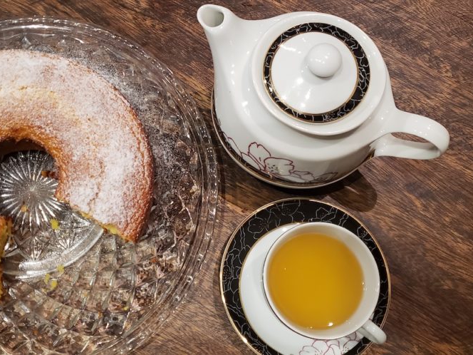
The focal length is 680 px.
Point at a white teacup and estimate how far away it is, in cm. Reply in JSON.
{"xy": [367, 295], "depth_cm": 55.0}
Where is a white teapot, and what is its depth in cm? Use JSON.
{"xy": [307, 98], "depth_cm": 49.7}
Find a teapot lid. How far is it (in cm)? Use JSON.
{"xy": [318, 72], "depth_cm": 48.0}
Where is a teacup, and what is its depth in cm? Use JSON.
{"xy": [324, 276], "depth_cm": 57.1}
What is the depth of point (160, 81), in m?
0.63
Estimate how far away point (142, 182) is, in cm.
58.4
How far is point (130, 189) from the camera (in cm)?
58.3
